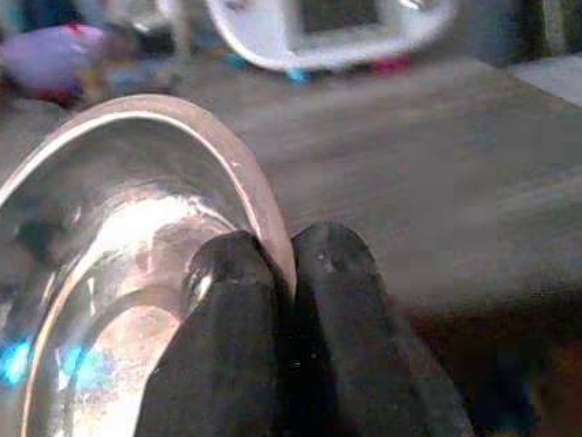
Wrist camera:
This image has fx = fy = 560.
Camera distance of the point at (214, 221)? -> 0.142 m.
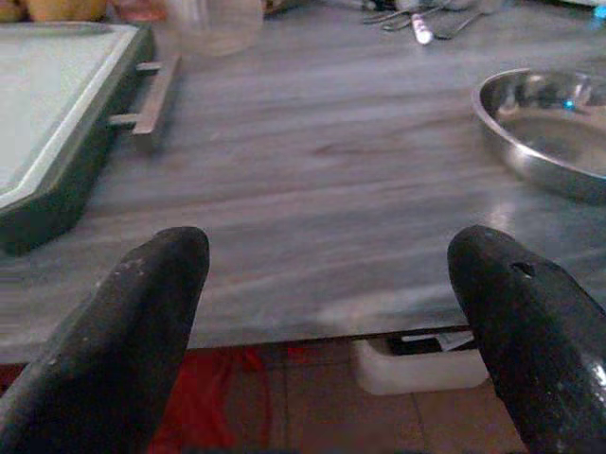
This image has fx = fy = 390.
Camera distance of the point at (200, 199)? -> 0.200 m.
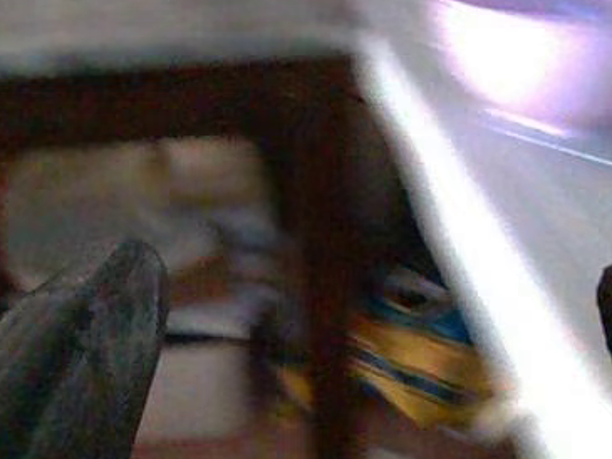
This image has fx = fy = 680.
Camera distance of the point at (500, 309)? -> 0.277 m.
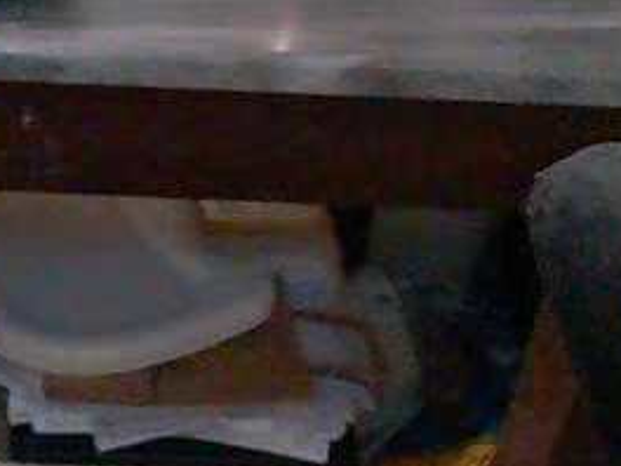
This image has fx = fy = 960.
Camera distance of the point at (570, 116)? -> 0.474 m.
